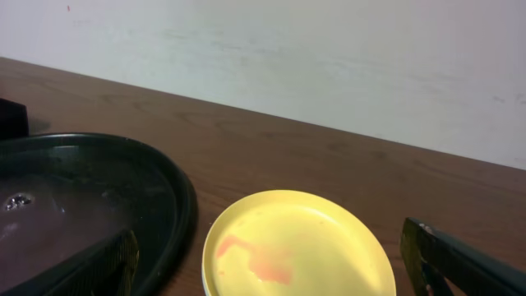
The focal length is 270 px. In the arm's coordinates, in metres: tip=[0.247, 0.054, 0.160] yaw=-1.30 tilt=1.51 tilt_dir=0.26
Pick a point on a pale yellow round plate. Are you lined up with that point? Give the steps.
Pale yellow round plate: at (304, 229)
Going straight down, the gripper lands: below the picture
Error right in the picture ≈ 0.069 m
Error up in the picture ≈ 0.165 m
Picture right, in the arm's axes = (cos(yaw), sin(yaw)) = (cos(-1.30), sin(-1.30)) = (0.267, -0.964)
Picture up, in the arm's axes = (-sin(yaw), cos(yaw)) = (0.964, 0.267)
Move = error right * picture right + error up * picture up = 0.069 * (0.267, -0.964) + 0.165 * (0.964, 0.267) = (0.177, -0.022) m
New position = tip + move = (0.247, 0.054) + (0.177, -0.022) = (0.424, 0.032) m
Distance to move = sqrt(0.177^2 + (-0.022)^2) = 0.178 m
Lined up (within 0.02 m)? 0.178 >= 0.02, so no
